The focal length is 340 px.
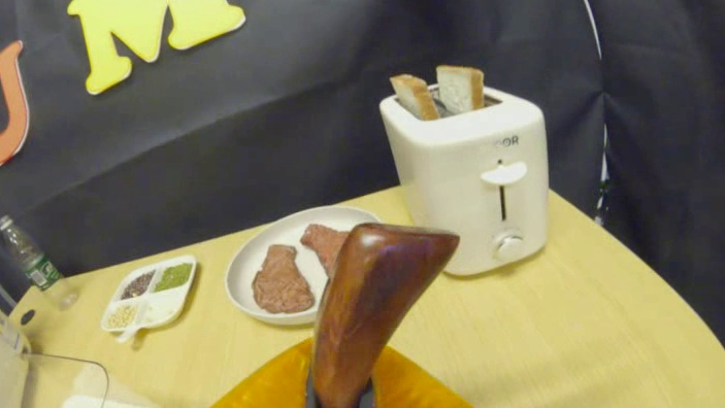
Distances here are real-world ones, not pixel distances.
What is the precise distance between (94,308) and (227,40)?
581mm

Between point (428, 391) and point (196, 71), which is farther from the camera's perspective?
point (196, 71)

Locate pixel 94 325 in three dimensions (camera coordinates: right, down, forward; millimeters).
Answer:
(-411, 214, 353)

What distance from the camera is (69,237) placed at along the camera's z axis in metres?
0.528

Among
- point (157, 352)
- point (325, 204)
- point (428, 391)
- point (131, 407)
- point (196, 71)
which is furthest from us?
point (325, 204)

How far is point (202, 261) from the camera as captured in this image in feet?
1.531

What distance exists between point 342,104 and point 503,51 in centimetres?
34.4

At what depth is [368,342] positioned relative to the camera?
8.1 cm

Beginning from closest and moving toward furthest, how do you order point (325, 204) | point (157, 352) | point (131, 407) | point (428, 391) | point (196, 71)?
point (428, 391) < point (131, 407) < point (157, 352) < point (196, 71) < point (325, 204)

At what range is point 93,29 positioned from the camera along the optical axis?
39.8cm

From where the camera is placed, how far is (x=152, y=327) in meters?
0.328

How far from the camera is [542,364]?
196 mm

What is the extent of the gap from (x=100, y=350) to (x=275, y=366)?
39.9 centimetres

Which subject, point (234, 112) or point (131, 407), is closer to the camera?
point (131, 407)

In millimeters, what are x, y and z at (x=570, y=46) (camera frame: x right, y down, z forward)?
(459, -383, 529)

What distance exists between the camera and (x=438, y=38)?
20.65 inches

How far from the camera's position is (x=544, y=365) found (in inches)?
7.65

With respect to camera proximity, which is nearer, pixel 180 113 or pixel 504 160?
pixel 504 160

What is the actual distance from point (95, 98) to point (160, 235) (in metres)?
0.360

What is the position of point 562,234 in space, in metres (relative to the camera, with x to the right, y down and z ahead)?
(0.220, 0.036, 0.314)

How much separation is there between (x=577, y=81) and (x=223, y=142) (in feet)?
2.465

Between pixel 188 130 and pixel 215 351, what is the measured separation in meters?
0.441

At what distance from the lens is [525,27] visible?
51.5 cm
